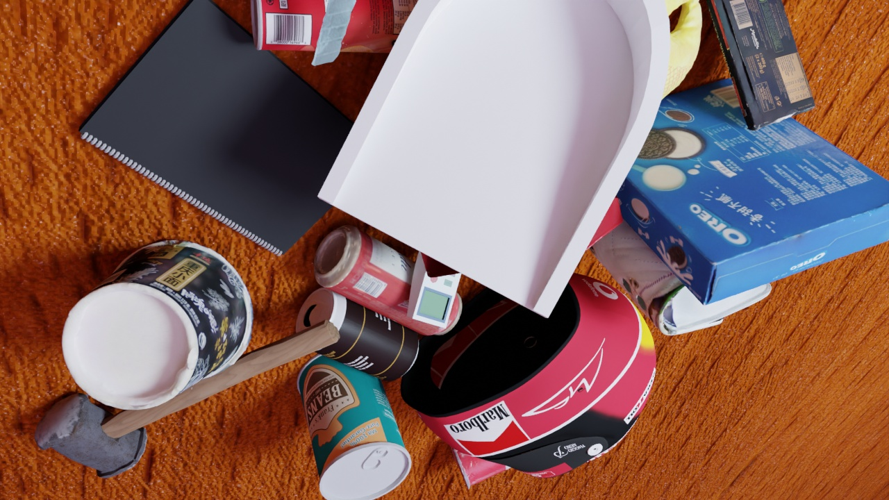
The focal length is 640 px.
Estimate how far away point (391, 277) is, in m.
0.639
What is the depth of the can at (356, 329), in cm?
69.9
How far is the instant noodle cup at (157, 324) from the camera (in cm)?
54.5
